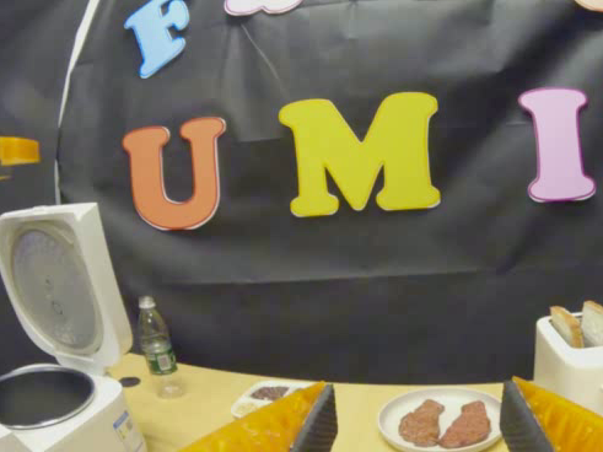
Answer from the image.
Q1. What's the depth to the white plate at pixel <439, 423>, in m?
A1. 0.498 m from the camera.

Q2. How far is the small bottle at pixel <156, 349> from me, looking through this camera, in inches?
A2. Estimated at 26.5 in.

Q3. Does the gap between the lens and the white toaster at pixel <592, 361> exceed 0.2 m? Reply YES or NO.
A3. YES.

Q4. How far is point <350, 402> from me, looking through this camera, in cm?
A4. Maybe 63.1 cm.

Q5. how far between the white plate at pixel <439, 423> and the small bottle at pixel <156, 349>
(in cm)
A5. Roughly 50.8 cm.

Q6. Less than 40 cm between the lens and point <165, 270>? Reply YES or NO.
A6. NO.

